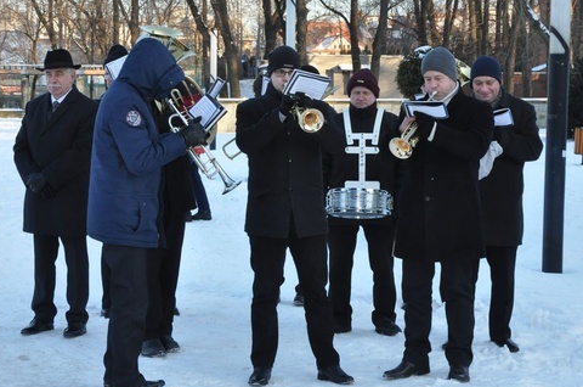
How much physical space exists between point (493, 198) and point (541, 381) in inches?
52.9

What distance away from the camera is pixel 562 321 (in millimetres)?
7538

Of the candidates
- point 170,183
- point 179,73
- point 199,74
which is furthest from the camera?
point 199,74

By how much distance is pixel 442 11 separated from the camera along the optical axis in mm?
45418

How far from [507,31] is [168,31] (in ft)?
103

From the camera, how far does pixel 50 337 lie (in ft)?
24.1

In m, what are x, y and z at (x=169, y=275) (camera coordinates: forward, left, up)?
(7.00, 0.80, -0.54)

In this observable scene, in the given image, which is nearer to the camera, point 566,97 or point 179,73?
point 179,73

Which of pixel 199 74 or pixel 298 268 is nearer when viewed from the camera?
pixel 298 268

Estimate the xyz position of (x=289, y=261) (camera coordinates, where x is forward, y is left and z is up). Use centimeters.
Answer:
(1065, 2, -67)

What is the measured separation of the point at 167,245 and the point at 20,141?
161cm

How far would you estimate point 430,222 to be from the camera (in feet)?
19.8

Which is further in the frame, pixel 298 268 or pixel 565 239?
pixel 565 239

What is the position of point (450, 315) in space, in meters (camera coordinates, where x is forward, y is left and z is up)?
(6.14, -0.91, -0.70)

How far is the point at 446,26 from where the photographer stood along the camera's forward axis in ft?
125

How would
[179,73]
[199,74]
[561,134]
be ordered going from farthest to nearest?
1. [199,74]
2. [561,134]
3. [179,73]

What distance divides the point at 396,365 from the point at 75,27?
171 feet

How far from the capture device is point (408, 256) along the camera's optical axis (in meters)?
6.12

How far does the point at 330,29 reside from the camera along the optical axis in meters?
58.7

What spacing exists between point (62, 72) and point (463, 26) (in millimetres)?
38447

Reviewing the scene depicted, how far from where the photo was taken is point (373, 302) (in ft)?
26.0

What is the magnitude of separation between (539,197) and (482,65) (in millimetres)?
8372

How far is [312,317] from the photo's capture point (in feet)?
19.8
